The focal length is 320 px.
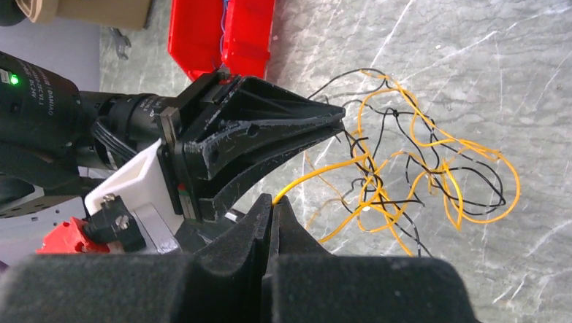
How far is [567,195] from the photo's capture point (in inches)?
10.05

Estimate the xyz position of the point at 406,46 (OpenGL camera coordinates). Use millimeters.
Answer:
(122, 117, -318)

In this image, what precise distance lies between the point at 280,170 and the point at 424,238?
0.20 meters

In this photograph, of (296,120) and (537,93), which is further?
(537,93)

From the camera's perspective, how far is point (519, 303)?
0.28 metres

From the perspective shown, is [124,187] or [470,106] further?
[470,106]

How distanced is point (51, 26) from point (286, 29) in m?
0.57

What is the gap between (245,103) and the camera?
22.2 centimetres

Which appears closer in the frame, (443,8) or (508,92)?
(508,92)

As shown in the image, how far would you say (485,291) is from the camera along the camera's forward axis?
29.8 centimetres

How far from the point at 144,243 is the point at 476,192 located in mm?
287

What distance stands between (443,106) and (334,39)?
5.64 inches

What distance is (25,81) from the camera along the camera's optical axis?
15.9 cm

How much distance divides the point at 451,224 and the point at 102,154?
30.9cm

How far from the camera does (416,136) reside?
1.053ft

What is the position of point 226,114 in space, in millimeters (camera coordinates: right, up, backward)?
(-38, 30, -201)

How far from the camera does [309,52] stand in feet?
1.27

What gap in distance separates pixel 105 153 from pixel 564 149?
0.35m

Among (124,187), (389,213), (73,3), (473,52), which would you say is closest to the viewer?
(124,187)

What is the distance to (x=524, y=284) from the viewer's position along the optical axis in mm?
279

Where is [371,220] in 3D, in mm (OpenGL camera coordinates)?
(97, -67, -360)

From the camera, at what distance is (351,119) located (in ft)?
1.19

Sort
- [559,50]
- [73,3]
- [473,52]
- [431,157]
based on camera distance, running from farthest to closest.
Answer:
[73,3] > [431,157] > [473,52] > [559,50]
